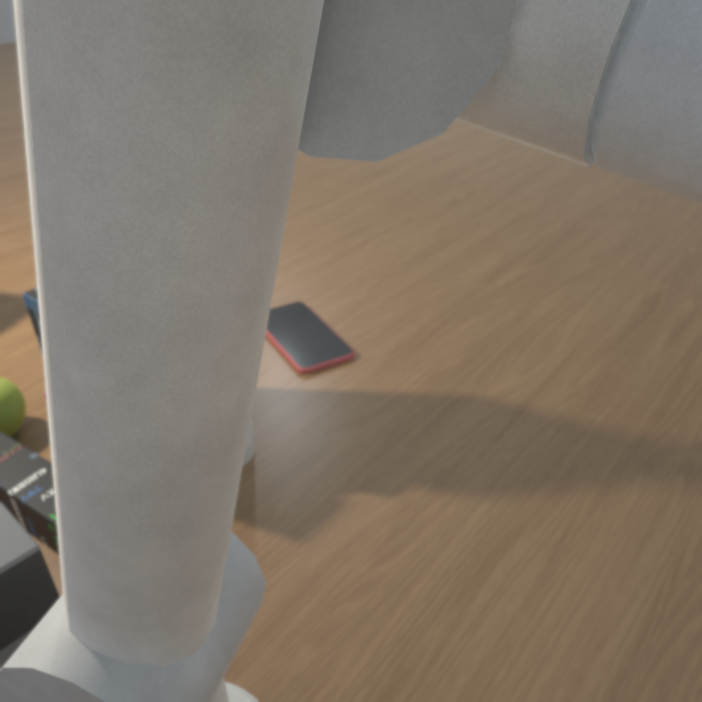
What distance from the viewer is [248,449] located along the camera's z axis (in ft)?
1.979

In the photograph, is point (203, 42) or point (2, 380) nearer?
point (203, 42)

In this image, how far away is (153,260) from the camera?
140 millimetres

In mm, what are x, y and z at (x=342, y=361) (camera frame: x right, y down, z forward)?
(-9, 12, 743)

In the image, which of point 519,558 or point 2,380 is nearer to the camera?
point 519,558

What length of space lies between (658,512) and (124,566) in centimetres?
47.9

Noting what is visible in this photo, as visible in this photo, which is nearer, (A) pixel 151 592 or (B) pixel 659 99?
(B) pixel 659 99

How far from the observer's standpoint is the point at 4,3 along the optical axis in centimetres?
298.5

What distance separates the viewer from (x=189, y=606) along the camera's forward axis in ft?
0.770

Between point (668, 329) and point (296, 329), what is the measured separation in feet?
1.484

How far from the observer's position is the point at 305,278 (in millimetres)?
929

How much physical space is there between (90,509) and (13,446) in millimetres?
434

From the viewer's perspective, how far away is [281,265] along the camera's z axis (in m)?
0.965

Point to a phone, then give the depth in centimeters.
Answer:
[305,338], 77.5 centimeters

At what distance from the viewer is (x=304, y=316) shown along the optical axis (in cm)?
82.1

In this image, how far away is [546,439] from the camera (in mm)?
628

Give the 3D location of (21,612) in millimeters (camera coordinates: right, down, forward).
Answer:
(-159, 126, 315)

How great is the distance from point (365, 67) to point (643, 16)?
0.192 feet
